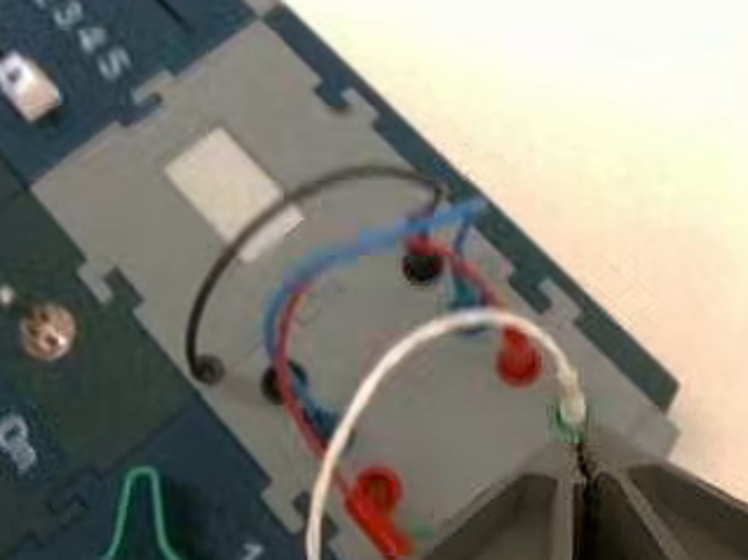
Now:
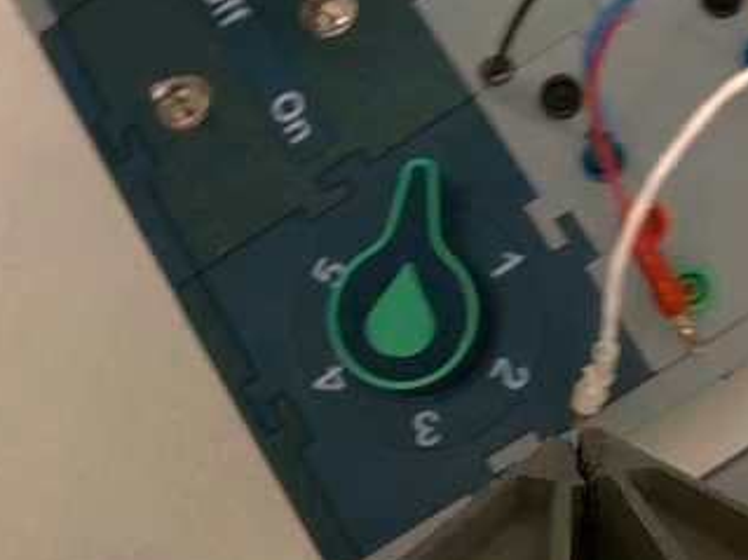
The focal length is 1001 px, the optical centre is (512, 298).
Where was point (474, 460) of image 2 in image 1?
out of view
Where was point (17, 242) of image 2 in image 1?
out of view
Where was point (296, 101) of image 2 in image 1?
[20, 428]
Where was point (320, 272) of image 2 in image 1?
out of view
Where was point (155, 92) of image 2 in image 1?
out of view
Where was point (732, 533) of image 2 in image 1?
on the gripper
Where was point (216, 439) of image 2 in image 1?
out of view
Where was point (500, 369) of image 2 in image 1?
out of view
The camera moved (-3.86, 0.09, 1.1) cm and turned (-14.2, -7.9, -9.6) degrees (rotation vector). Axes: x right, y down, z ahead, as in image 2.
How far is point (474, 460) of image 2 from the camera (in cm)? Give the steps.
Same point in image 1: out of view, so can't triangulate
Depth ≈ 28.3 cm
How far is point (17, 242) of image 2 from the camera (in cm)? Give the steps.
Same point in image 1: out of view, so can't triangulate
Depth ≈ 40.3 cm
